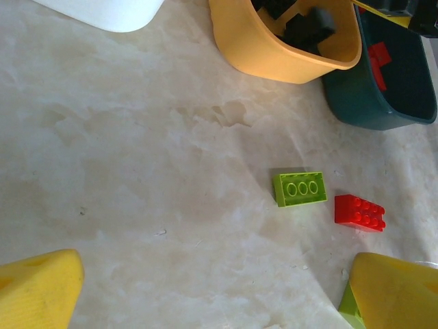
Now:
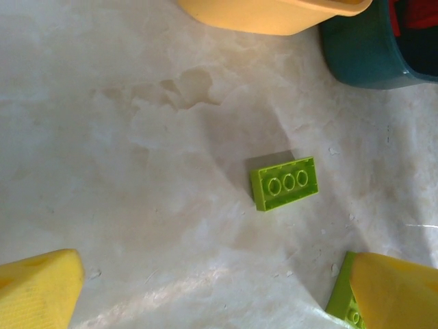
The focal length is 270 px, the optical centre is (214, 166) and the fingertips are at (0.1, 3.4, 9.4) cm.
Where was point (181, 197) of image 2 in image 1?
[222, 187]
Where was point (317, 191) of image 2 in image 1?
[325, 199]
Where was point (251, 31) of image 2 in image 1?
[273, 79]
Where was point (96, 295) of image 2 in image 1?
[162, 248]
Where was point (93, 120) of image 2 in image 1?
[169, 126]
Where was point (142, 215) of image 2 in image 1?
[195, 196]
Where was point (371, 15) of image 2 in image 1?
[360, 73]
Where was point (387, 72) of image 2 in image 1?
[377, 114]
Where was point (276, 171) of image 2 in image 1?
[292, 179]
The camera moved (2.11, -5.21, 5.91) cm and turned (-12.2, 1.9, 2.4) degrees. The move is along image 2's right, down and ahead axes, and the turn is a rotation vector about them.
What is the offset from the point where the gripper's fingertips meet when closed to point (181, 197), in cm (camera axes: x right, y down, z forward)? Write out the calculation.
Same point in image 1: (222, 187)
Lens distortion: small
Without the rotation = (222, 187) rotated by (12.2, -1.9, -2.4) degrees = (213, 129)
Disparity in y = 129 - 197 = -68 px
Pixels from centre = 129 - 166 = -37 px
Depth = (focal length * move down - pixels from centre * move ahead) / disparity = (270 * (-5.21) - (-37) * 5.91) / (-68) = (-1406.7 - (-218.67)) / (-68) = -1188.03 / (-68) = 17.5 cm
Right of the camera = (x - centre x) * depth / focal length = (181 - 214) * 17.5 / 270 = -2.1 cm
Down from the camera = (y - centre y) * depth / focal length = (197 - 166) * 17.5 / 270 = 2.0 cm
From the fingertips = (right, down, depth) - fingertips = (-2.1, 2.0, 17.5) - (0.1, 3.4, 9.4) = (-2.2, -1.4, 8.1) cm
Between the fingers? no
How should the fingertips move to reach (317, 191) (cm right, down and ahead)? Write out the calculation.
Same point in image 1: (325, 199)
Lens distortion: small
Without the rotation = (325, 199) rotated by (12.2, -1.9, -2.4) degrees = (315, 137)
Disparity in y = 137 - 191 = -54 px
Pixels from centre = 137 - 166 = -29 px
Depth = (focal length * move down - pixels from centre * move ahead) / disparity = (270 * (-5.21) - (-29) * 5.91) / (-54) = (-1406.7 - (-171.39)) / (-54) = -1235.31 / (-54) = 22.9 cm
Right of the camera = (x - centre x) * depth / focal length = (317 - 214) * 22.9 / 270 = 8.7 cm
Down from the camera = (y - centre y) * depth / focal length = (191 - 166) * 22.9 / 270 = 2.1 cm
From the fingertips = (right, down, depth) - fingertips = (8.7, 2.1, 22.9) - (0.1, 3.4, 9.4) = (8.6, -1.3, 13.5) cm
Between the fingers? no
